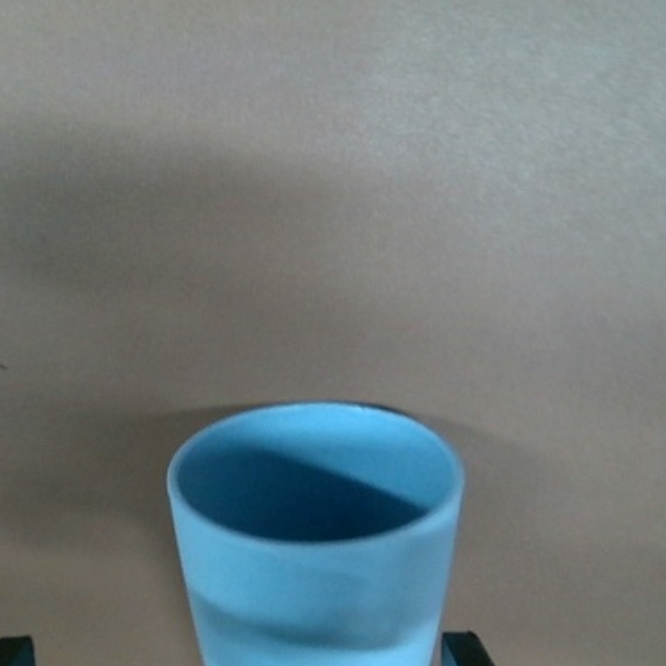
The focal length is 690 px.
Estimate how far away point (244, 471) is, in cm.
21.9
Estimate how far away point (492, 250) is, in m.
0.194
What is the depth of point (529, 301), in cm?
19.8
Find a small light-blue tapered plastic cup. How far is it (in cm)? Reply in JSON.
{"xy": [314, 511], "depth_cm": 22.6}
